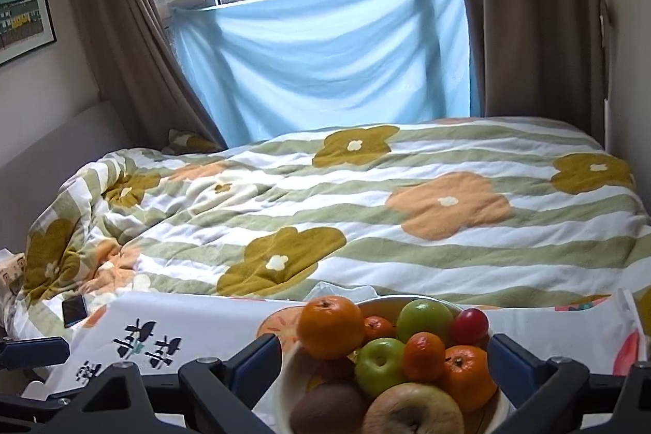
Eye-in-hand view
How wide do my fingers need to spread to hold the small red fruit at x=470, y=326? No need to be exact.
3 cm

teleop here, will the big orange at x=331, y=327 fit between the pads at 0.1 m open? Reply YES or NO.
YES

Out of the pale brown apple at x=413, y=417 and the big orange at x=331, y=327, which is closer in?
the pale brown apple

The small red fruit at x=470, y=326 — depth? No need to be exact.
31 cm

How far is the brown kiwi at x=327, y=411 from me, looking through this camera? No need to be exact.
29 cm

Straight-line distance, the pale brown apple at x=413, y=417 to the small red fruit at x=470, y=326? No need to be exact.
10 cm

